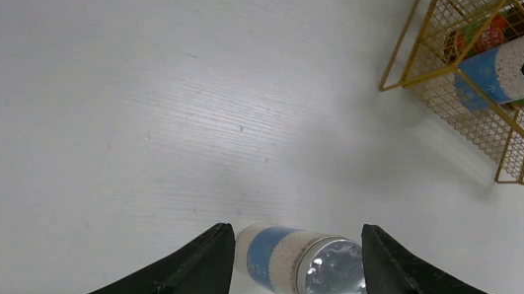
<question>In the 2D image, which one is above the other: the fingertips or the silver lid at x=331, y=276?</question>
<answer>The fingertips.</answer>
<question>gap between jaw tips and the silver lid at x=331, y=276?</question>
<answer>Roughly 4.9in.</answer>
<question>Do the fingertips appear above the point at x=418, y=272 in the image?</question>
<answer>Yes.</answer>
